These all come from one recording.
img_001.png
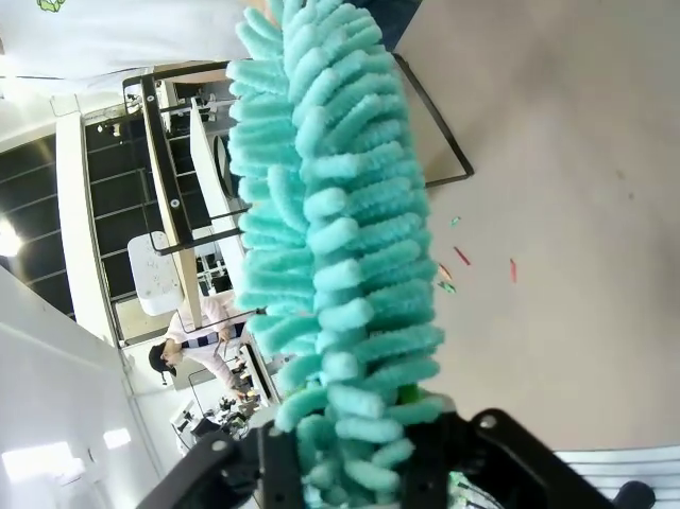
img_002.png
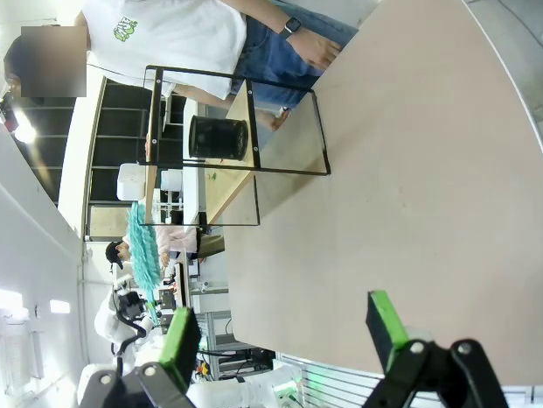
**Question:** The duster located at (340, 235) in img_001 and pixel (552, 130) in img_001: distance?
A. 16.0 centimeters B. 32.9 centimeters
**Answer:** B.

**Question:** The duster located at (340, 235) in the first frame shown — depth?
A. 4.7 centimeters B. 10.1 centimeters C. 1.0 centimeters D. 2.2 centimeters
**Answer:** B.

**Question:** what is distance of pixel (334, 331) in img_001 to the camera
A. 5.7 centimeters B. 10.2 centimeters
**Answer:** B.

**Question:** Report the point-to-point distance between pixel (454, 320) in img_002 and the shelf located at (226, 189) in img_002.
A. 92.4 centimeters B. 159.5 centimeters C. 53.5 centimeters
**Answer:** C.

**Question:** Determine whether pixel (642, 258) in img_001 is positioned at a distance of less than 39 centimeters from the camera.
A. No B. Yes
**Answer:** B.

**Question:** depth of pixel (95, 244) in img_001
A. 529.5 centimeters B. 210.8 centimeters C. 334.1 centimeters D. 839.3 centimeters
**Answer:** A.

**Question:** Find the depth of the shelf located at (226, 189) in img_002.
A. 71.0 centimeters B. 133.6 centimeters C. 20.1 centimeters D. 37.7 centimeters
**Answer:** A.

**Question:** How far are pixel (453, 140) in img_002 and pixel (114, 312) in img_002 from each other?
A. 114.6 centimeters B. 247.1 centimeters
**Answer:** A.

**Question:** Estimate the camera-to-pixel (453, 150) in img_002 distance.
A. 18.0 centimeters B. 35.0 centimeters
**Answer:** B.

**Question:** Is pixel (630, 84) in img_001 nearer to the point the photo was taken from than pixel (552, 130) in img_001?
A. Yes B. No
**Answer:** A.

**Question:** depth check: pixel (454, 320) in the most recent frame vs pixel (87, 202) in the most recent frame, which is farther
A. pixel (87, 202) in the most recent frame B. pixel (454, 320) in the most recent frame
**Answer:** A.

